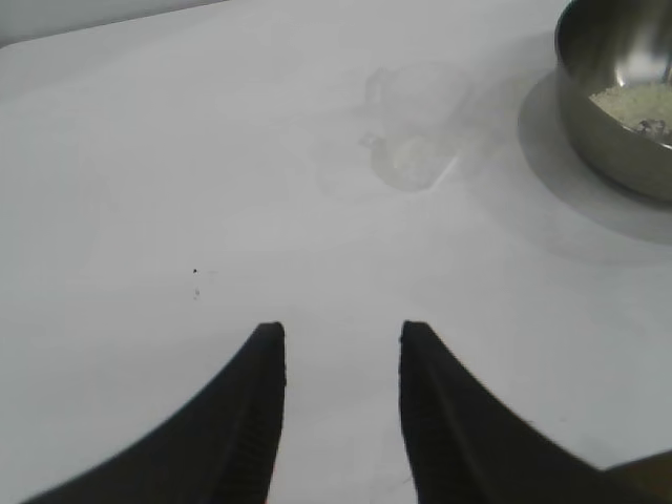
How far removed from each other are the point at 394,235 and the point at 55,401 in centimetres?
25.4

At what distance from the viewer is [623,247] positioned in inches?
15.35

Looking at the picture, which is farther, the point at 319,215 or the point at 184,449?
the point at 319,215

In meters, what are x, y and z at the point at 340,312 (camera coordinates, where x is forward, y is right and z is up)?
(0.375, -0.001, -0.052)

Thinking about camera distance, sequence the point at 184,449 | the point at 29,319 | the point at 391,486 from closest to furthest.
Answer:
the point at 184,449, the point at 391,486, the point at 29,319

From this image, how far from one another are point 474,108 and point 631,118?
0.421 feet

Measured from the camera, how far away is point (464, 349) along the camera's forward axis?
0.35m

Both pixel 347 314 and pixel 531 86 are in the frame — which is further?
pixel 531 86

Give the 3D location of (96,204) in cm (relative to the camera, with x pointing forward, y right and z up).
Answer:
(44.5, -20.1, 2.7)

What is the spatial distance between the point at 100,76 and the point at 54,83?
4.6 cm

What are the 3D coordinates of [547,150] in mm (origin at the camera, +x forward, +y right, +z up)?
(448, 168, 72)

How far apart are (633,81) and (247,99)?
1.134 feet

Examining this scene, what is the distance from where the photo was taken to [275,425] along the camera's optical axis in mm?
110

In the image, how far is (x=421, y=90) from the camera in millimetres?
503

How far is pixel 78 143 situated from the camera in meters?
0.49

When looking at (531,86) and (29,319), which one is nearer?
(29,319)

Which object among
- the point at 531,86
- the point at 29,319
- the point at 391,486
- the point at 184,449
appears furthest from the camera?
the point at 531,86

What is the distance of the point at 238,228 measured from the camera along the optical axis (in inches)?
16.61

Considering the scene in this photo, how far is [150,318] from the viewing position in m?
0.38

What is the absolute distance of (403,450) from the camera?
32.0cm

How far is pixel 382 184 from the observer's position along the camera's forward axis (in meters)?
0.44

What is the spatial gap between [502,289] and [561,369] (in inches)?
2.52

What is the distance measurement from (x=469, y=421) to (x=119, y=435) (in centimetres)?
31.3
